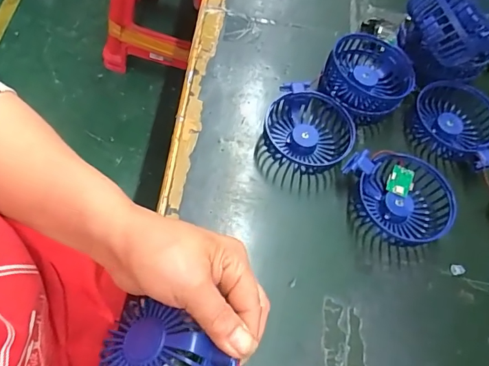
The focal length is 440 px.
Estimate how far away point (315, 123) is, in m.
0.44
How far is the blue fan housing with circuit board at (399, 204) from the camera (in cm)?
42.8
